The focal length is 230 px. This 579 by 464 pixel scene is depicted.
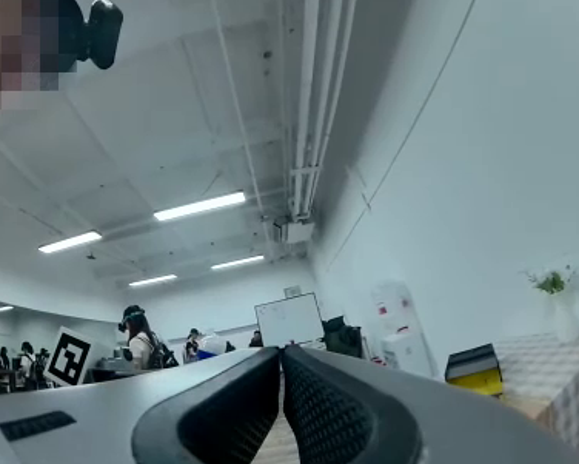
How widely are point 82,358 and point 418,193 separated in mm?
1849

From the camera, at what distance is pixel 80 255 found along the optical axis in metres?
4.04

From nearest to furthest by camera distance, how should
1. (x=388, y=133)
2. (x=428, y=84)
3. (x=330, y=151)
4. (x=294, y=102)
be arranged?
(x=428, y=84) < (x=388, y=133) < (x=294, y=102) < (x=330, y=151)

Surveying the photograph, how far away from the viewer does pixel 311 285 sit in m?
5.43

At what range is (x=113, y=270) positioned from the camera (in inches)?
191.49

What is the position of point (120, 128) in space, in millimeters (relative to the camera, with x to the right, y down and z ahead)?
(-2074, -1287, 2354)

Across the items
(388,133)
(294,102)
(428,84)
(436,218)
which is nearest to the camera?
(428,84)

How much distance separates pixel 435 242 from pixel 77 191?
182.33 inches

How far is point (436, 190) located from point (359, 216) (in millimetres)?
1322

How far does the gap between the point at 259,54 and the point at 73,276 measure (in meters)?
5.93

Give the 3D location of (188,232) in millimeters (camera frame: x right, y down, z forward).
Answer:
(-2078, -1, 4555)

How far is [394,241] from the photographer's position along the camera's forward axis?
2018mm

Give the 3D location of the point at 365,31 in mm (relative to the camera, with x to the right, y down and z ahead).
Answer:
(640, -1649, 1533)

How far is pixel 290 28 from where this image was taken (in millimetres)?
1743

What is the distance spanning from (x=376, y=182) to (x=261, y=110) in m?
1.75

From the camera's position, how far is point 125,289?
200.21 inches

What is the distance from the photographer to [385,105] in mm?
1651

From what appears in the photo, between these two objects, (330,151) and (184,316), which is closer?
(330,151)

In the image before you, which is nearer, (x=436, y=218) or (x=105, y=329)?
(x=436, y=218)

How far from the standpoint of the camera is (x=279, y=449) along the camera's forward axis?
185.9 cm

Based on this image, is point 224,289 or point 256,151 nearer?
point 256,151

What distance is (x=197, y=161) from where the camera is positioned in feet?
10.48

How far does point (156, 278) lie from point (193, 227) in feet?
5.75
